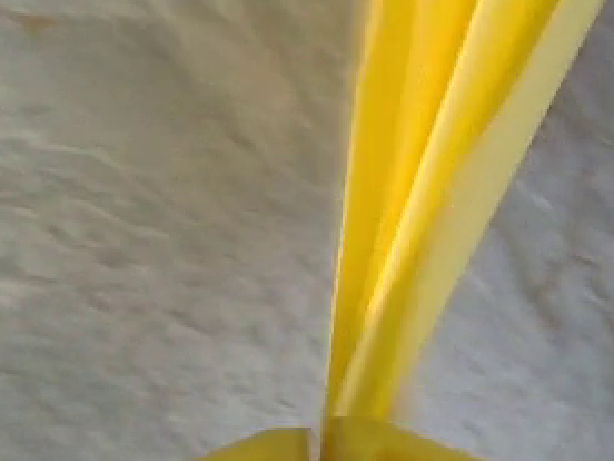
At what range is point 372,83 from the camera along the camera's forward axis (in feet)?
0.496

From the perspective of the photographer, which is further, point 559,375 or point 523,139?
point 559,375

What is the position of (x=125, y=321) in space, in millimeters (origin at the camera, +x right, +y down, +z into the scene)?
(-29, 14, 141)

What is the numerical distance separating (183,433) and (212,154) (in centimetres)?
5.0

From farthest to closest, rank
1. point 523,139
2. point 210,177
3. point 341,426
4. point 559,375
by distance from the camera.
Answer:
1. point 559,375
2. point 523,139
3. point 210,177
4. point 341,426

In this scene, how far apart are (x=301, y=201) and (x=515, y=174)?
5.3 cm

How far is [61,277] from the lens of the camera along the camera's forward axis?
0.433 ft

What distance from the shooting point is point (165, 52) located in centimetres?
12.9

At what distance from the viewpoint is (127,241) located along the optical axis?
0.136 m

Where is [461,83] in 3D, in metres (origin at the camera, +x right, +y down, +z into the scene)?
(0.026, -0.025, 0.145)

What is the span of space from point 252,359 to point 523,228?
0.224 ft

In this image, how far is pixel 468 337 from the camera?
0.189 m

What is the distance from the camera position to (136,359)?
0.144m

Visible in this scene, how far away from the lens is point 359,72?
15.0cm

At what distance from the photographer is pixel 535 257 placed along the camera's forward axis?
7.61 inches

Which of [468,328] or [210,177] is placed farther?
[468,328]

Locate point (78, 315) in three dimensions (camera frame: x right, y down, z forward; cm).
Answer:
(-3.5, 1.3, 13.6)

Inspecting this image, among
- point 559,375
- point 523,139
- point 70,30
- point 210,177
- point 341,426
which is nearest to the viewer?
point 341,426

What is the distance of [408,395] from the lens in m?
0.185

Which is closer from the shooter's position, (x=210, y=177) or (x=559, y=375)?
(x=210, y=177)

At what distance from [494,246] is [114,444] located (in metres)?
0.086

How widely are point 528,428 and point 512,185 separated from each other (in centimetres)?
6.5
